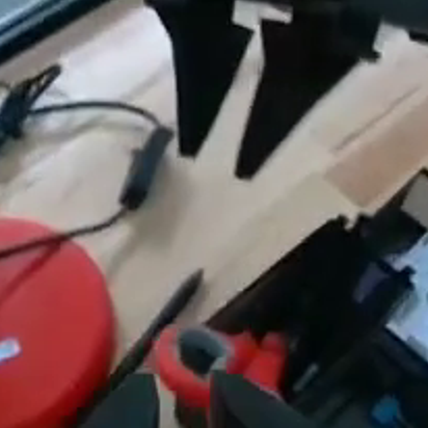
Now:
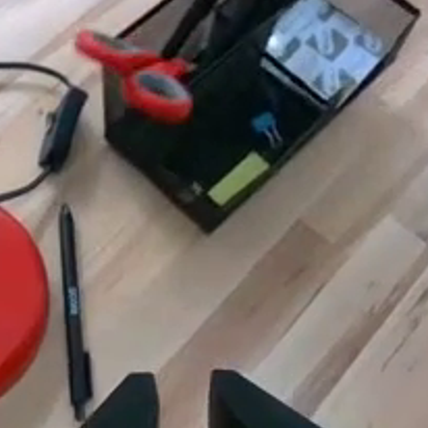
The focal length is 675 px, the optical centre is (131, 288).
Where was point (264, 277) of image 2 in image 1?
hidden
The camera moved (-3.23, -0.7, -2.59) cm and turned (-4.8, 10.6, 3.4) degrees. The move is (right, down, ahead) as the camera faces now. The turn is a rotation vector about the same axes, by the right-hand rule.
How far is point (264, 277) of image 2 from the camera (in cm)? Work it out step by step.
Match in image 1: hidden, so can't triangulate
Depth by eye ~ 45.2 cm
